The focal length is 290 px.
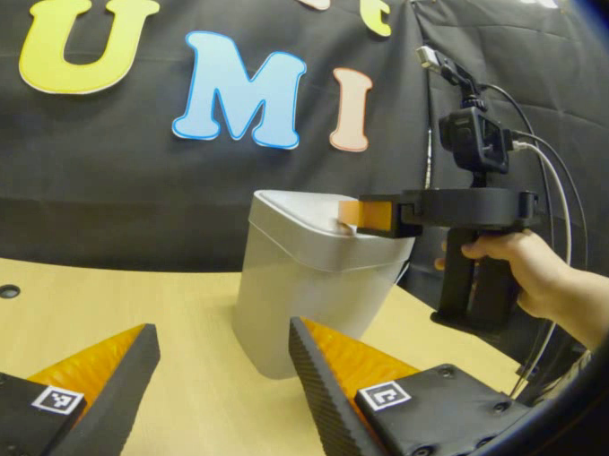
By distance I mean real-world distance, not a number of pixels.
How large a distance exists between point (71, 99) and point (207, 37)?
14.63 inches

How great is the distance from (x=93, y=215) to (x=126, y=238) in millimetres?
107

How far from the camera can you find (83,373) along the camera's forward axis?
72mm

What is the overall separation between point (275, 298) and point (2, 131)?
0.712 m

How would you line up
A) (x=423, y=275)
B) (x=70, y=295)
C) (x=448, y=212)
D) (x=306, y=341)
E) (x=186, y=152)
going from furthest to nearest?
1. (x=423, y=275)
2. (x=186, y=152)
3. (x=70, y=295)
4. (x=448, y=212)
5. (x=306, y=341)

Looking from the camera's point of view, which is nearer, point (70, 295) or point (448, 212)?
point (448, 212)

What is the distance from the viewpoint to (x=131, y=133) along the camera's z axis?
1.725 feet

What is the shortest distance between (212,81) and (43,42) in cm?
44.5

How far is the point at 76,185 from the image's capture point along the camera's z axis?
0.491 m

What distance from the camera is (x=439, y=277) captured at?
0.945 m

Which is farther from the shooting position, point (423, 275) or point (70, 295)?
point (423, 275)

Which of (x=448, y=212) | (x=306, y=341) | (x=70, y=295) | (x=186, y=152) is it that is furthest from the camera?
(x=186, y=152)

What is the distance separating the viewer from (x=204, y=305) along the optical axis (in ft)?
1.875

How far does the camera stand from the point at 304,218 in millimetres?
373

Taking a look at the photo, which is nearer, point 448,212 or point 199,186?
point 448,212

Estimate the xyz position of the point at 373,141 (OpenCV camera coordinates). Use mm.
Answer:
(250, -320, 922)

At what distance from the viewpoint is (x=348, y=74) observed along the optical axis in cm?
77.1

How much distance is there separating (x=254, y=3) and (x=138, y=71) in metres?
0.405

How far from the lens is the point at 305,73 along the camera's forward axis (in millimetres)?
704

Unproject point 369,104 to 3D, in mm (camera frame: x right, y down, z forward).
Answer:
(242, -447, 865)

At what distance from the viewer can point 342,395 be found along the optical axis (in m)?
0.086

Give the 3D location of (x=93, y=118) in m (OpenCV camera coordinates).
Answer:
(-0.449, -0.277, 0.461)

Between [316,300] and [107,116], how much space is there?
599mm
